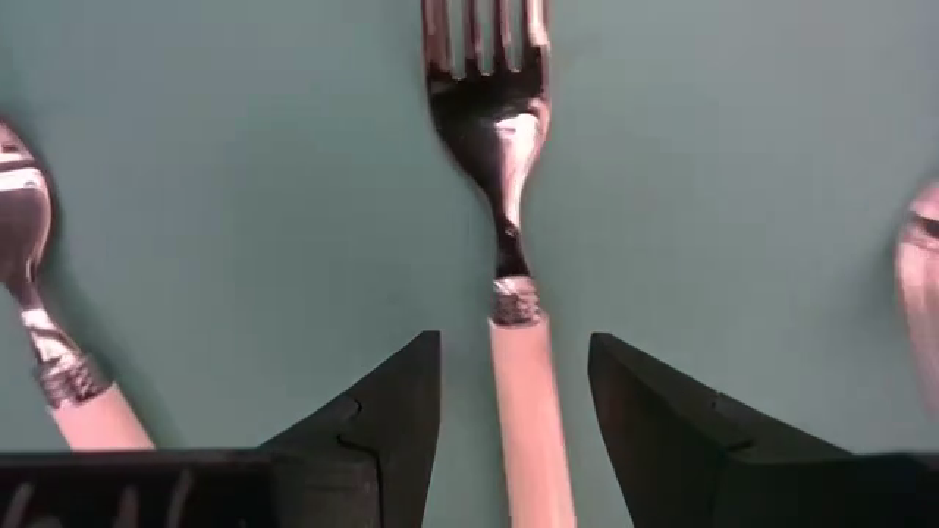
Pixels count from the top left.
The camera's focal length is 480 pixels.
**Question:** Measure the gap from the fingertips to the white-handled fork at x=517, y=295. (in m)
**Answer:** 0.013 m

